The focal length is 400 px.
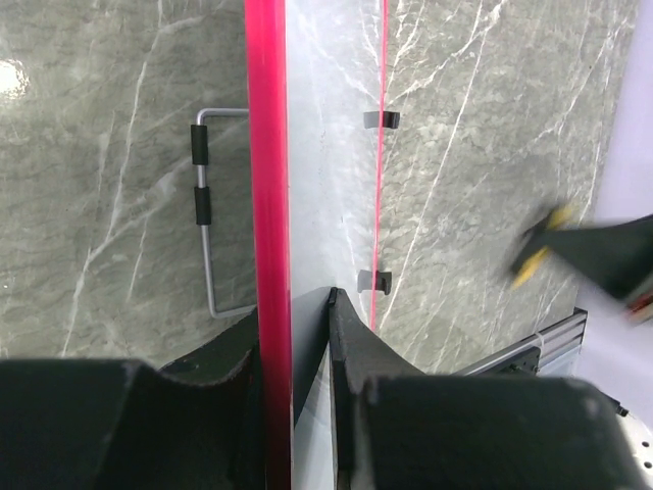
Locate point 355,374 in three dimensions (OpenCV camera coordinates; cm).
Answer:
(0.6, 2.3, 7.2)

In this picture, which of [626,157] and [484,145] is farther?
[626,157]

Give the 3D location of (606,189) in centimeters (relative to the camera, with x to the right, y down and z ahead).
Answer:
(51.2, -10.6, 71.8)

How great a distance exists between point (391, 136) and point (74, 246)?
269 millimetres

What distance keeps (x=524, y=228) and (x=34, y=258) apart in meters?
0.553

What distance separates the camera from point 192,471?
53 mm

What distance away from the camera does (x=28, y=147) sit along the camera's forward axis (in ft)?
0.711

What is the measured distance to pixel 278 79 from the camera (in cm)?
7.2

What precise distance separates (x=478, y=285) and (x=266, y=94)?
1.632 ft

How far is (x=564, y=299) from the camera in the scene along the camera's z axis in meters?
0.700

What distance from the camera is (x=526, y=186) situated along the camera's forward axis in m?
0.531

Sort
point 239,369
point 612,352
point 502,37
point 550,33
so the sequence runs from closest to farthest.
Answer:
point 239,369
point 502,37
point 550,33
point 612,352

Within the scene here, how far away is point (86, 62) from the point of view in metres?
0.223

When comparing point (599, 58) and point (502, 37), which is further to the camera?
point (599, 58)

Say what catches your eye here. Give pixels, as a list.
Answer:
- bent wire stand [206,218]
- board [332,153]

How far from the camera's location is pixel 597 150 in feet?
2.086

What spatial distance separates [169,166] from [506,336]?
1.769ft

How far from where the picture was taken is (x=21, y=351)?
238 mm
